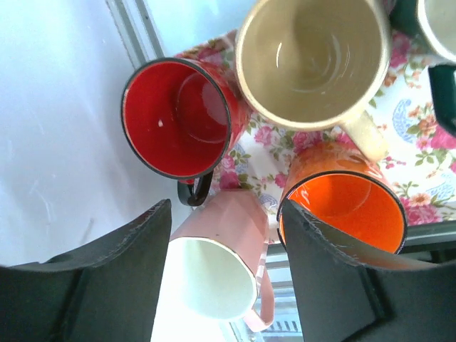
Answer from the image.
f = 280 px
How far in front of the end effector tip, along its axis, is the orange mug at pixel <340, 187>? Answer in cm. Approx. 7.7 centimetres
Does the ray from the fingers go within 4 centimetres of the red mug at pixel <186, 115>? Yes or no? No
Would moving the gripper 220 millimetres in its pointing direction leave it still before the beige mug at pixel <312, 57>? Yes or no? No
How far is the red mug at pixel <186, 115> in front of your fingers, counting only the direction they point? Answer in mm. Approx. 141 millimetres
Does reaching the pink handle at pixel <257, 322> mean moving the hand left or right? Right
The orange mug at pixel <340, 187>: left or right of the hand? Right
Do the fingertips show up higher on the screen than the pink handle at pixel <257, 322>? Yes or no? Yes
